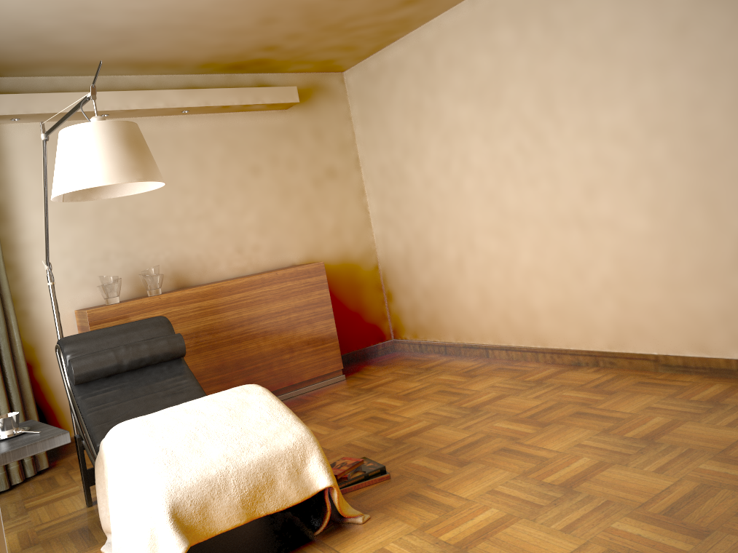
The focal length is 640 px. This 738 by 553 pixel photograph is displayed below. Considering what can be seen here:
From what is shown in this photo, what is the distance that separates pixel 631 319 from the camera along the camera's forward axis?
368cm

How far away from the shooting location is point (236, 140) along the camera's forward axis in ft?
16.2

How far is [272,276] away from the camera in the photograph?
4586 millimetres

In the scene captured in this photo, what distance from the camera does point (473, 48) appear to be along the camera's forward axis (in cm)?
422

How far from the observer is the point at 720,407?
2.91 metres

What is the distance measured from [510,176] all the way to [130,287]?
106 inches

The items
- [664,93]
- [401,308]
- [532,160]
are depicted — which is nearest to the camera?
[664,93]

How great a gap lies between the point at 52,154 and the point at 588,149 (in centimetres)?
342

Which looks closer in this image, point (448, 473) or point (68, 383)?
point (448, 473)

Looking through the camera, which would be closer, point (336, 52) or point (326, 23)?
point (326, 23)

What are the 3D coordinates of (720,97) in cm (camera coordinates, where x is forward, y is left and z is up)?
(301, -168, 85)

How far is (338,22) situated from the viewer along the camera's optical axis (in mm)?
4178

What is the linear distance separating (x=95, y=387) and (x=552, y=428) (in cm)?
222

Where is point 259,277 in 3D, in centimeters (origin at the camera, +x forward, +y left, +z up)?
(453, 77, -1)

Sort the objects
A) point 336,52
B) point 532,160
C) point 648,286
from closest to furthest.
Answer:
1. point 648,286
2. point 532,160
3. point 336,52

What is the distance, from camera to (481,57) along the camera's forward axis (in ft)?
13.7

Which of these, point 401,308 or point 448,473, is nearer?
point 448,473

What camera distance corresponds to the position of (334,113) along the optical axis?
5446 mm

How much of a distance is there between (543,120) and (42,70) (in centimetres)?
323

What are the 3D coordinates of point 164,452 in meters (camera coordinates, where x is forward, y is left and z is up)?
(2.26, 0.70, -0.60)

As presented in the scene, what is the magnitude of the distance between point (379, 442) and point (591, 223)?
5.72ft

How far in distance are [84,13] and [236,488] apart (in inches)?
103

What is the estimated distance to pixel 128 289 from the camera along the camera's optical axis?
14.7 feet
